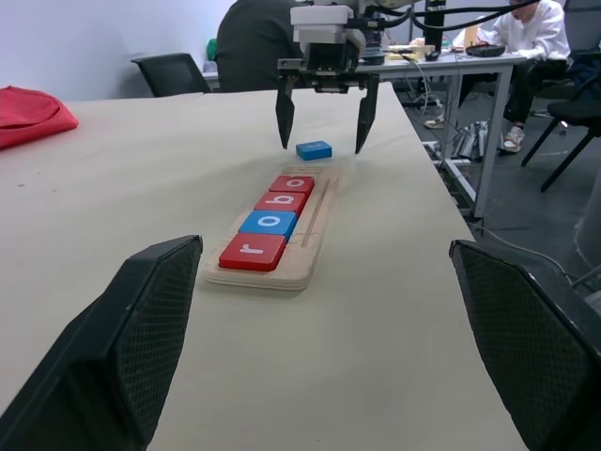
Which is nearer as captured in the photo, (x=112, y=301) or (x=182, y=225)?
(x=112, y=301)

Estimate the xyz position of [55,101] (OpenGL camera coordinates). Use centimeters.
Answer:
(-35.9, 18.6, -53.8)

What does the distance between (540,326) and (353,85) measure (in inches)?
12.90

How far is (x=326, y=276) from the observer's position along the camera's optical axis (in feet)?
0.651

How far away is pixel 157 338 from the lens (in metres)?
0.070

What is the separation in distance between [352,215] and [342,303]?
0.092 m

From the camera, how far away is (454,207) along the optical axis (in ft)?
0.860

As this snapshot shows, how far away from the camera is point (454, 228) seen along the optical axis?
9.29 inches

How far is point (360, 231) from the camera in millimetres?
238

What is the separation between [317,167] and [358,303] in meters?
0.177

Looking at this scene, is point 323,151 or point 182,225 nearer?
point 182,225

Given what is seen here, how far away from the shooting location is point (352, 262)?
20.8 cm

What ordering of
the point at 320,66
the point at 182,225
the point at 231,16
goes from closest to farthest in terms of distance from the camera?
1. the point at 182,225
2. the point at 320,66
3. the point at 231,16

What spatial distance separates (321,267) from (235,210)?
9.7 cm

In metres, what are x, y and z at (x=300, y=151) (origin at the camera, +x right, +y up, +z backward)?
(0.002, 0.076, -0.373)

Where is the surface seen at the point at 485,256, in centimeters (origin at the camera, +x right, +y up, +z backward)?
(4.2, -0.7, -8.3)

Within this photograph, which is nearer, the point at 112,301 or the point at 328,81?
the point at 112,301

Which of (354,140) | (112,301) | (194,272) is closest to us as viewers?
(112,301)

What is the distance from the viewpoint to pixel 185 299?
0.088 m

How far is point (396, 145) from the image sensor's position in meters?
0.390

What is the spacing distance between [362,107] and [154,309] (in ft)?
1.061

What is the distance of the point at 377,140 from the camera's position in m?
0.410

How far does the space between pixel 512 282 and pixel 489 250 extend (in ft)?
0.041
